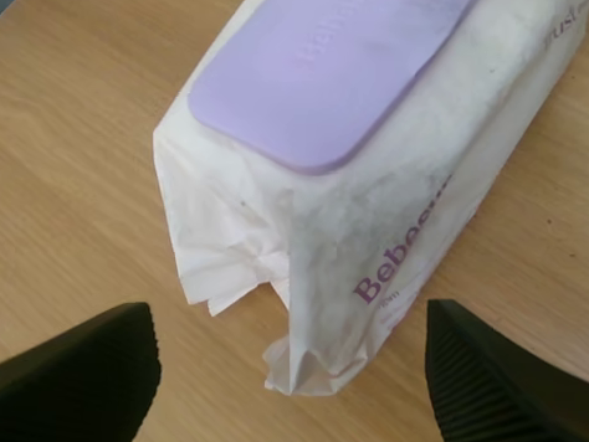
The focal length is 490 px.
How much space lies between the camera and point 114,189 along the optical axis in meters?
0.266

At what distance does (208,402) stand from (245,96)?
0.423 feet

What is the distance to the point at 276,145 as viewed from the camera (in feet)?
0.475

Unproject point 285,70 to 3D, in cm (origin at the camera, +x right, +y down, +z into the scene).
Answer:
(-0.3, -4.8, 15.6)

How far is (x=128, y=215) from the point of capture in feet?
0.843

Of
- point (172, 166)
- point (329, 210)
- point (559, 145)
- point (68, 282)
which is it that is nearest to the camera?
point (329, 210)

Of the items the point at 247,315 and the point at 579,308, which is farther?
the point at 247,315

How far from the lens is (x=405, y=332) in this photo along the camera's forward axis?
0.194 m

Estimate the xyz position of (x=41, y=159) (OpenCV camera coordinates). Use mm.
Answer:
(-143, -35, 289)

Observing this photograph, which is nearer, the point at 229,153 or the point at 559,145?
the point at 229,153

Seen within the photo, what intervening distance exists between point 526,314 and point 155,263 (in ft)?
0.556

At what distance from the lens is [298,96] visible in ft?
0.492

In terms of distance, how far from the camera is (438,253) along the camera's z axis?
178mm

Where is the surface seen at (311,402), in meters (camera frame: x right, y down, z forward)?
(0.007, 0.074, 0.194)

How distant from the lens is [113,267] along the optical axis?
9.73 inches

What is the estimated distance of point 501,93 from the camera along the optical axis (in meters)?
0.148

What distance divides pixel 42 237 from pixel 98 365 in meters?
0.195

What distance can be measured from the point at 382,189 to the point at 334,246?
22 mm

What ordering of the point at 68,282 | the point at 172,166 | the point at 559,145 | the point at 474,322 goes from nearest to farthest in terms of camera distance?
the point at 474,322 < the point at 172,166 < the point at 559,145 < the point at 68,282

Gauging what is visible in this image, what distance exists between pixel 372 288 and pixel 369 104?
0.184 feet

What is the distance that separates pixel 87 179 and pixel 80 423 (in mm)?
207

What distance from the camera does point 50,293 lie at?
252mm
